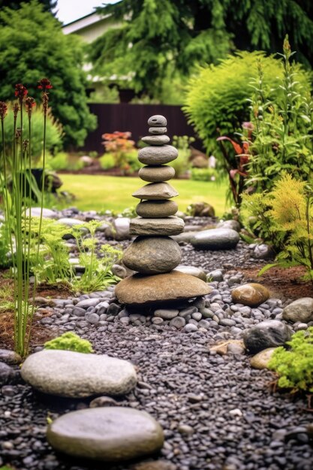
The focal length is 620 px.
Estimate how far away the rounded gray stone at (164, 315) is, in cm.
511.3
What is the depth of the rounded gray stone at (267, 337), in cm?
439.1
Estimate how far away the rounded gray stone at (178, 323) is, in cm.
497.7
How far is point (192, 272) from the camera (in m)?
5.979
